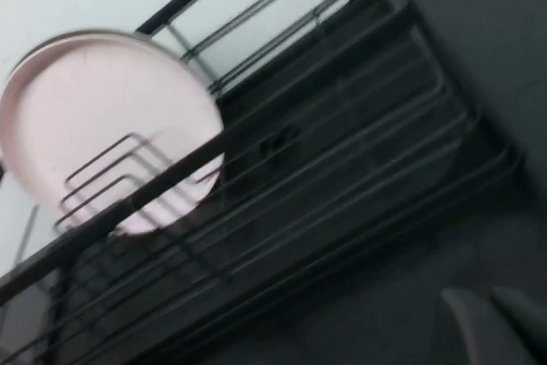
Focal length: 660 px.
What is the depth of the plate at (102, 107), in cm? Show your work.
Physical size ~ 18.2 cm
Edges: (8, 172), (175, 57)
Apparent size = sqrt((175 - 8)**2 + (172 - 57)**2) = 203 px
Depth = focal length * physical size / apparent size = 660 * 18.2 / 203 = 59.2 cm
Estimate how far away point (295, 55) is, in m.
0.69
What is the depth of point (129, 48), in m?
0.53
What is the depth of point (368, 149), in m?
0.47
